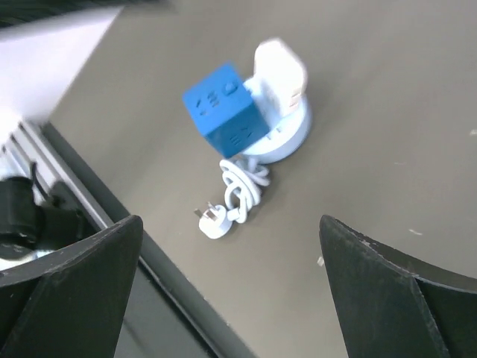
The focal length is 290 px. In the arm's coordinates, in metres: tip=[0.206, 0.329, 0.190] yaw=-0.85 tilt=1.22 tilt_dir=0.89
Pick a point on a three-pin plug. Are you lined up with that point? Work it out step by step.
Three-pin plug: pixel (212, 221)
Spot straight below the gripper: (303, 248)
Offset right in the picture ≈ -0.093 m
Offset up in the picture ≈ 0.031 m
Picture right, in the arm's axes = (cos(yaw), sin(yaw)) = (cos(-0.85), sin(-0.85)) = (0.660, -0.751)
Picture up, in the arm's axes = (-sin(yaw), cos(yaw)) = (0.751, 0.660)
Move = offset right * picture right + offset up * picture up = -0.093 * (0.660, -0.751) + 0.031 * (0.751, 0.660) = (-0.038, 0.090) m
Goal = tip + move = (0.206, 0.329) + (-0.038, 0.090) = (0.168, 0.419) m
Distance to move = sqrt((-0.038)^2 + 0.090^2) = 0.098 m
Lined up (within 0.02 m)? 0.098 >= 0.02, so no
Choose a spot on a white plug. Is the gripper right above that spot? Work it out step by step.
White plug: pixel (279, 67)
Spot straight below the gripper: (303, 248)
Offset right in the picture ≈ 0.007 m (measured parallel to the ground, though from here the point appears left of the landing spot)
Offset up in the picture ≈ 0.161 m
Picture right, in the arm's axes = (cos(yaw), sin(yaw)) = (cos(-0.85), sin(-0.85)) = (0.660, -0.751)
Picture up, in the arm's axes = (-sin(yaw), cos(yaw)) = (0.751, 0.660)
Move = offset right * picture right + offset up * picture up = 0.007 * (0.660, -0.751) + 0.161 * (0.751, 0.660) = (0.126, 0.101) m
Goal = tip + move = (0.206, 0.329) + (0.126, 0.101) = (0.332, 0.430) m
Distance to move = sqrt(0.126^2 + 0.101^2) = 0.161 m
Lined up (within 0.02 m)? 0.161 >= 0.02, so no
